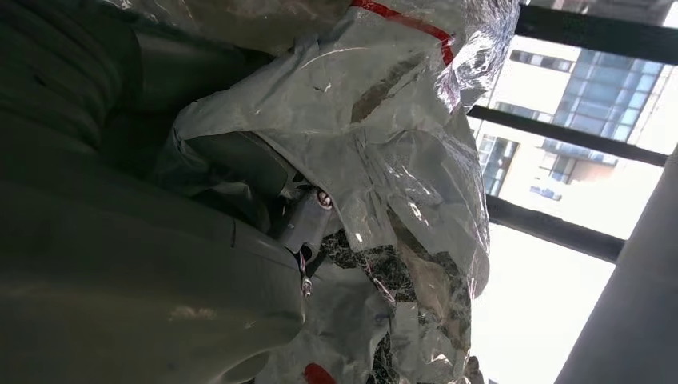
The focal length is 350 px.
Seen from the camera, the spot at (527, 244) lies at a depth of 2.04m.
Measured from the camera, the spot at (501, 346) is 2.11m away.
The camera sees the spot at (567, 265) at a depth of 1.97m.
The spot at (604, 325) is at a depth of 1.80m.
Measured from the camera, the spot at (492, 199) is 2.09m away.
